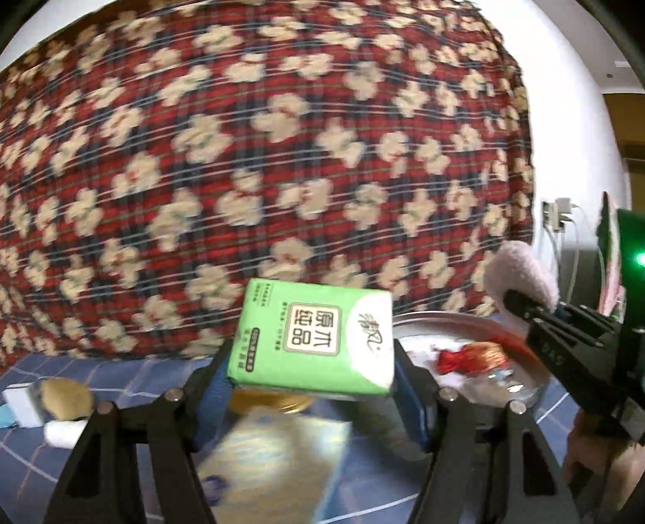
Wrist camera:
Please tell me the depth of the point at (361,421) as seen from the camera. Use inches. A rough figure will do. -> The depth is 10 inches.
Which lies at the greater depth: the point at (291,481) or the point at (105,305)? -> The point at (105,305), by depth.
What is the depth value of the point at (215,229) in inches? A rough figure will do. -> Roughly 13 inches.
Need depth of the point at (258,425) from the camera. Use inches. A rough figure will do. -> The camera is 7 inches from the point at (258,425).
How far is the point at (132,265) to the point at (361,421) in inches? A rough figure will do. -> About 14 inches.
